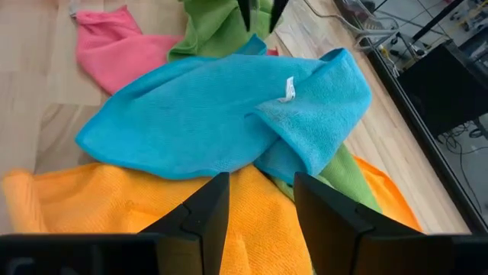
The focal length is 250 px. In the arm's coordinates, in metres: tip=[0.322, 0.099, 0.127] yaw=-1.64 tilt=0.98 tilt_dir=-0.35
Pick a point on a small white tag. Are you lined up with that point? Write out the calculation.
Small white tag: pixel (287, 90)
Going straight down, the gripper lands at: (193, 240)
Offset right in the image ≈ 0.049 m
Offset up in the image ≈ 0.111 m
Image right, in the arm's axes = (cos(yaw), sin(yaw)) = (cos(-1.64), sin(-1.64)) = (-0.069, -0.998)
Image up, in the arm's axes = (-sin(yaw), cos(yaw)) = (0.998, -0.069)
Move = offset right × image right + offset up × image up = 0.049 × (-0.069, -0.998) + 0.111 × (0.998, -0.069) = (0.107, -0.057) m
Goal = tip + move = (0.322, 0.099) + (0.107, -0.057) = (0.429, 0.042) m
Length of the move = √(0.107² + (-0.057)²) = 0.121 m
Lined up (within 0.02 m)? 0.121 ≥ 0.02, so no
